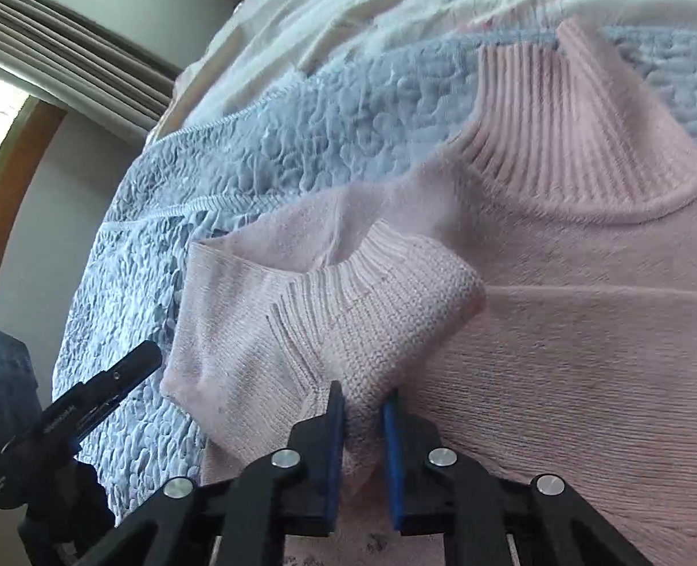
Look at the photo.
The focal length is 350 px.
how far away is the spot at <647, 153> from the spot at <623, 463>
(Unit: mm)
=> 159 mm
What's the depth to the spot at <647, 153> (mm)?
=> 131 mm
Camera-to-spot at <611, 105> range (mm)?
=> 144 mm
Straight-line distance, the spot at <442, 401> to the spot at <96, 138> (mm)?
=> 1375 mm
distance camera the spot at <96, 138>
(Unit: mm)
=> 954 mm
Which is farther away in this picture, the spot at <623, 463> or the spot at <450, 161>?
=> The spot at <450, 161>
